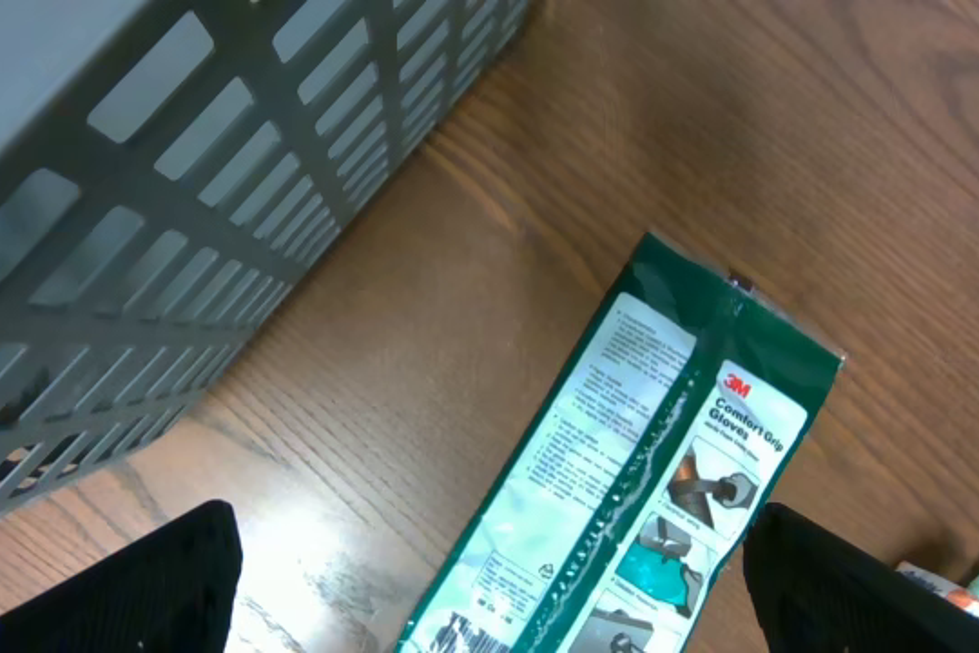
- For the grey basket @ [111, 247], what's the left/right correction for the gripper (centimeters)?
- Left 8.1 cm
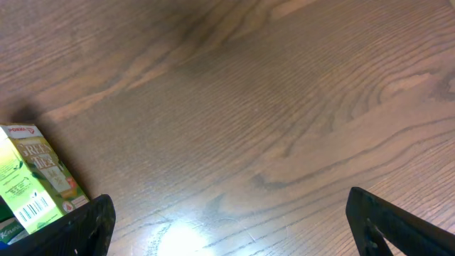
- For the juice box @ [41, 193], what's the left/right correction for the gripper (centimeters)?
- Left 19.0 cm
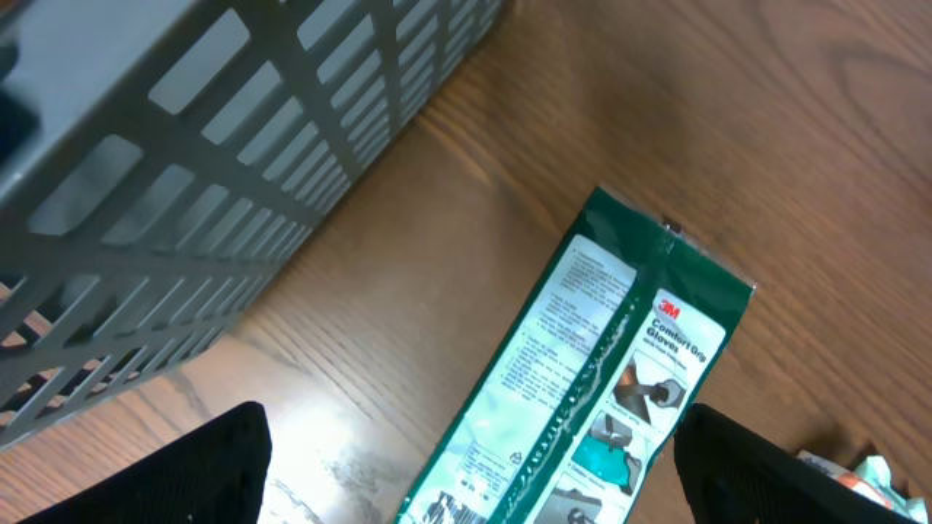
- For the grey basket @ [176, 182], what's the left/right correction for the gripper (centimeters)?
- Left 7.8 cm
